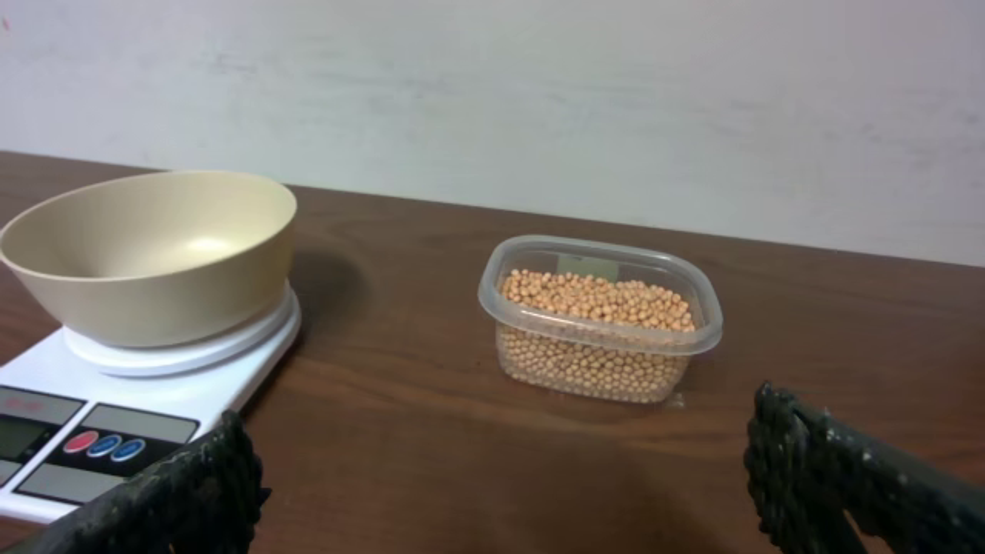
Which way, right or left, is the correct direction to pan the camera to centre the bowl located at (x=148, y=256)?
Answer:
left
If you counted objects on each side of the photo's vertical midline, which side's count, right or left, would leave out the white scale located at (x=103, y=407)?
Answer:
right
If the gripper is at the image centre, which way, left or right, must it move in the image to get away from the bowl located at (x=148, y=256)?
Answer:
right
